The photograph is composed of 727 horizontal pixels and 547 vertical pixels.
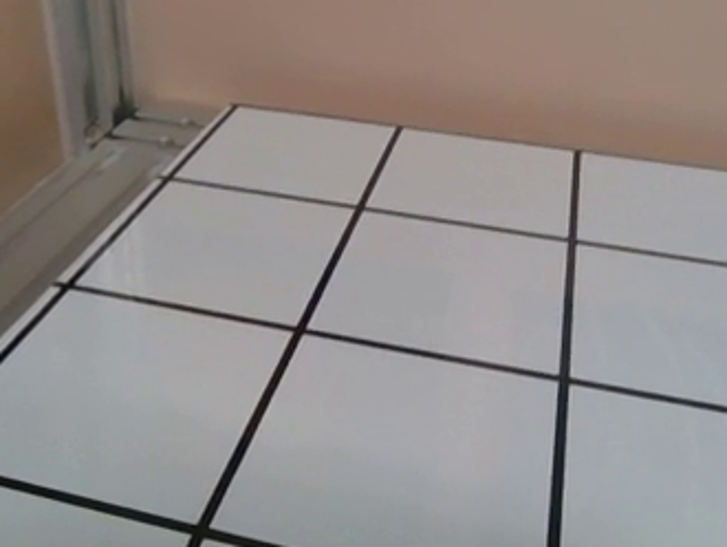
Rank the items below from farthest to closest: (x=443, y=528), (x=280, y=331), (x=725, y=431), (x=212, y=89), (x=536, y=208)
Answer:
1. (x=212, y=89)
2. (x=536, y=208)
3. (x=280, y=331)
4. (x=725, y=431)
5. (x=443, y=528)

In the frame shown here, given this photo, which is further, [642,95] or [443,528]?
[642,95]

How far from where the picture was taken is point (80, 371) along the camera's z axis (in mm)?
312

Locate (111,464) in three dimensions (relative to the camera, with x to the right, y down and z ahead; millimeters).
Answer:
(-80, 60, 276)

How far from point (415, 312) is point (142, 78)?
0.945ft

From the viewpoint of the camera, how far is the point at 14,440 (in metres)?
0.282

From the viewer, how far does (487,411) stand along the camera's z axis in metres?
0.306

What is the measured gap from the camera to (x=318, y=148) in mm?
474

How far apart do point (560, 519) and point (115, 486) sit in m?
0.136

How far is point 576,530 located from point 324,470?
0.078m

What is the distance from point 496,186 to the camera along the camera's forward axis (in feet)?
1.466

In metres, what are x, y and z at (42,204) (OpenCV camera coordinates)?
(-0.161, -0.035, 0.429)

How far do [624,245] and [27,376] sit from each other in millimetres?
261

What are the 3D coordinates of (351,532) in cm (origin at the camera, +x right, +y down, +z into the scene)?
(-0.4, 7.6, 25.9)

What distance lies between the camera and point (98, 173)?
455 millimetres

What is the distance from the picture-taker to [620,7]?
0.457 metres

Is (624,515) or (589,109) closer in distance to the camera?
(624,515)

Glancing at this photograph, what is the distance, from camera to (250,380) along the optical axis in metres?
0.313

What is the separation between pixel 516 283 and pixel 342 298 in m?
0.075

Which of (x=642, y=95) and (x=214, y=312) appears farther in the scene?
(x=642, y=95)

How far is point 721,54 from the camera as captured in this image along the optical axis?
458 millimetres

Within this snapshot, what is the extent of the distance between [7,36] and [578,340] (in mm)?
334

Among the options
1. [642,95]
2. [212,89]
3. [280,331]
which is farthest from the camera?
[212,89]
